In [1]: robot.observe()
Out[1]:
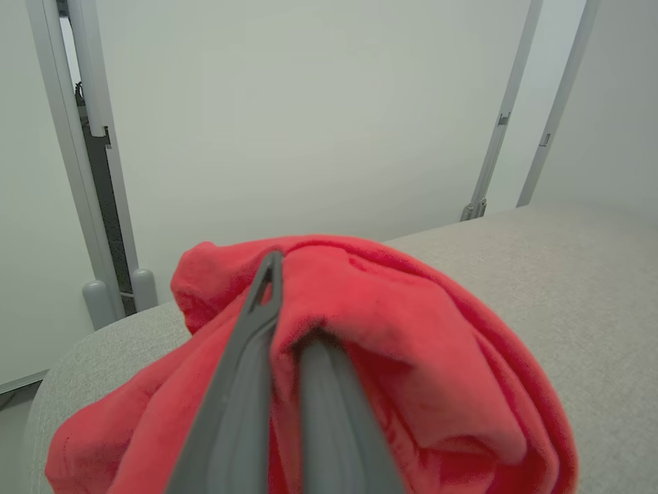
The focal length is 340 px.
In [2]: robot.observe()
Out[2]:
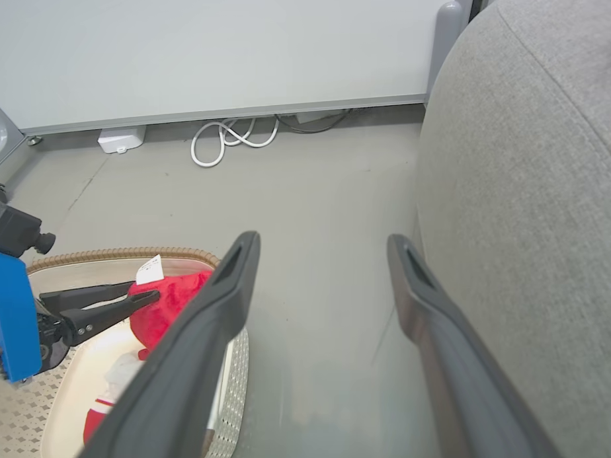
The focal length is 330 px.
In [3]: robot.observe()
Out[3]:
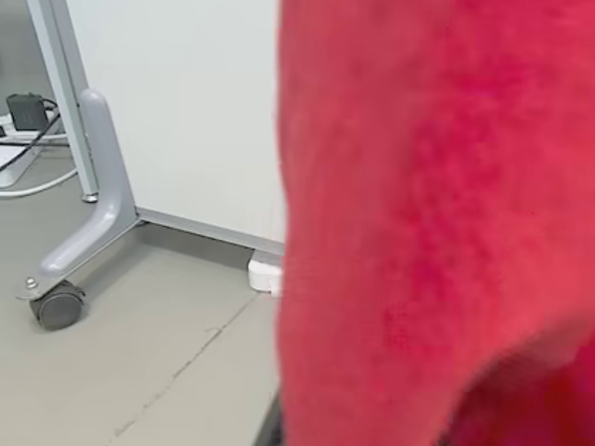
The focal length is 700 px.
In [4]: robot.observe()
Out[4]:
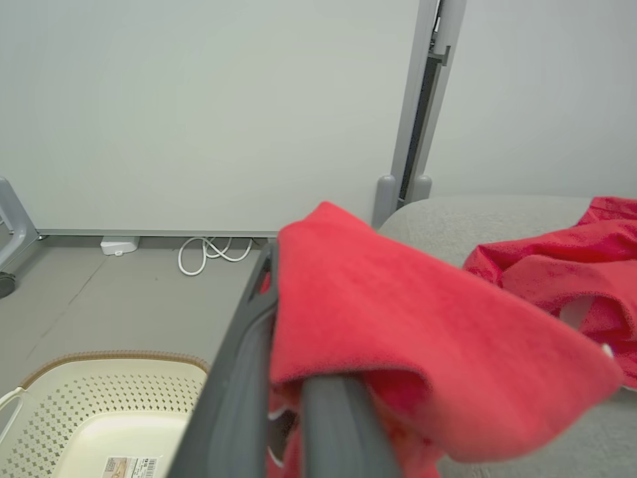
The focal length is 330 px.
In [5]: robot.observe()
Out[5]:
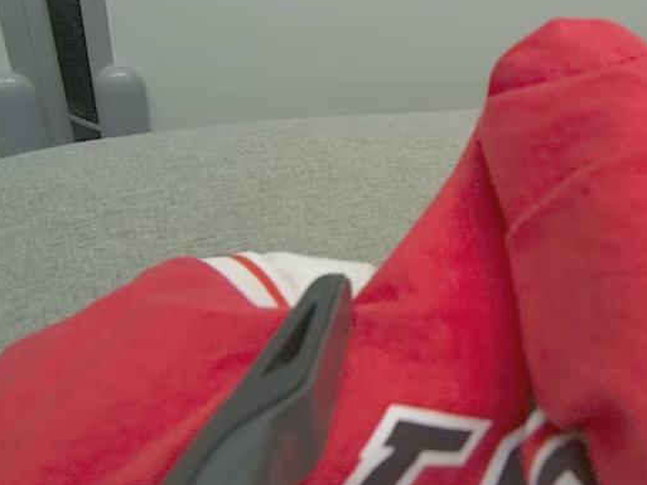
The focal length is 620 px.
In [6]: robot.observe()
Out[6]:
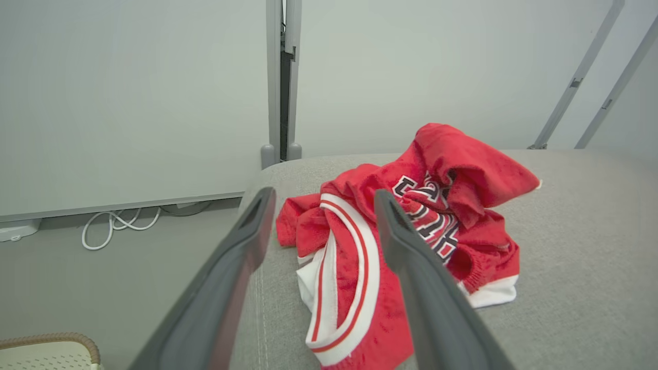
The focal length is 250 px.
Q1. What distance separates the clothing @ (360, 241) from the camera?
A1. 20.3 centimeters

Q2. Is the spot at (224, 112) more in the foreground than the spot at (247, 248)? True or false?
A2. False

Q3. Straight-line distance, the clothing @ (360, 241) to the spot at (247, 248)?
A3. 13.8 centimeters

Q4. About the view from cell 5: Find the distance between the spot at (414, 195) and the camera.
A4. 27.3 centimeters

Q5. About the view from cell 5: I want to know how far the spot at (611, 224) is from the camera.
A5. 8.1 centimeters

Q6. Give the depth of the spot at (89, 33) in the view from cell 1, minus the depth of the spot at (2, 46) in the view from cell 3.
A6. -146.8 centimeters

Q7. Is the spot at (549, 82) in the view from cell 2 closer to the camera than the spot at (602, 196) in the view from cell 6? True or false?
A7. True

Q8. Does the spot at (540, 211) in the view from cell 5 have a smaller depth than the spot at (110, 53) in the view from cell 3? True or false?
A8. True

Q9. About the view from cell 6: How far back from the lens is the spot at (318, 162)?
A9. 45.2 centimeters

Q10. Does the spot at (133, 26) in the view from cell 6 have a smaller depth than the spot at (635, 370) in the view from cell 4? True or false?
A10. False

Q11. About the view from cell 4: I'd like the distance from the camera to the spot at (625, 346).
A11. 20.4 centimeters

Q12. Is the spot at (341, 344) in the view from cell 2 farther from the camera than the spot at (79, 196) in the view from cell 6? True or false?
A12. False

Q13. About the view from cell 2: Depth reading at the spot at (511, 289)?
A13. 15.9 centimeters

